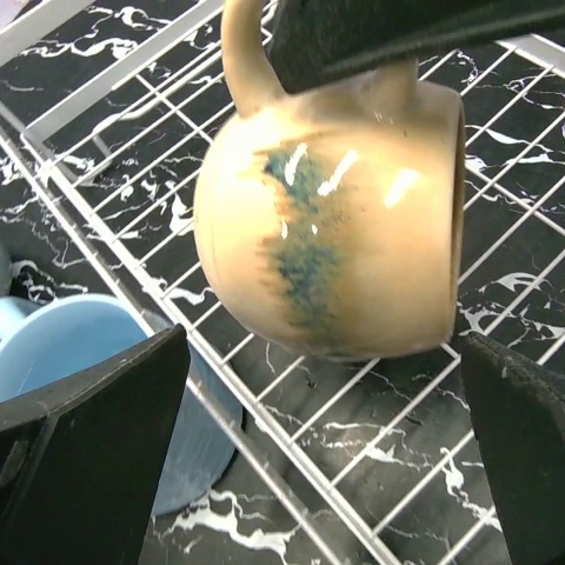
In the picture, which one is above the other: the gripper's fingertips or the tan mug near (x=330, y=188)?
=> The tan mug near (x=330, y=188)
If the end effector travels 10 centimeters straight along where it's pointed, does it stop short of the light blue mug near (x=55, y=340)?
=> No
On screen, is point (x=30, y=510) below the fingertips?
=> Yes
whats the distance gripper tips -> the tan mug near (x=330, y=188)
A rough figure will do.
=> 5 centimeters
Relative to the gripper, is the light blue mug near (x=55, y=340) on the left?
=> Yes
